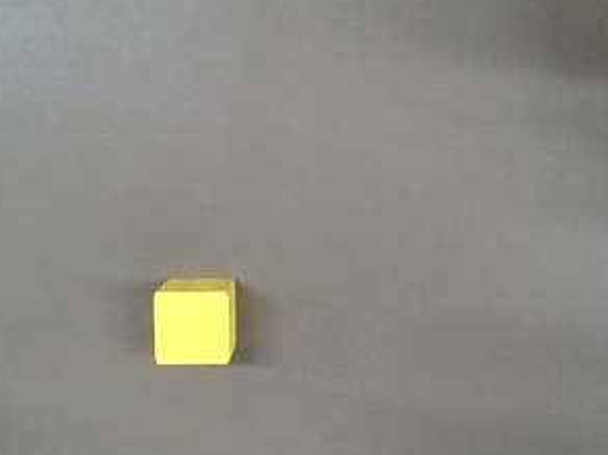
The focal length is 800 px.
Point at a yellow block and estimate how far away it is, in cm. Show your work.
Pixel: (190, 307)
Endpoints: (194, 278), (194, 363)
Apparent size = 363 - 278 = 85 px
True size ≈ 5.6 cm
Depth = focal length * true size / apparent size = 800 * 5.6 / 85 = 52.7 cm
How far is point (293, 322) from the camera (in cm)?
57.4
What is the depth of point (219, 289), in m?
0.532
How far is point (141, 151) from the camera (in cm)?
56.1
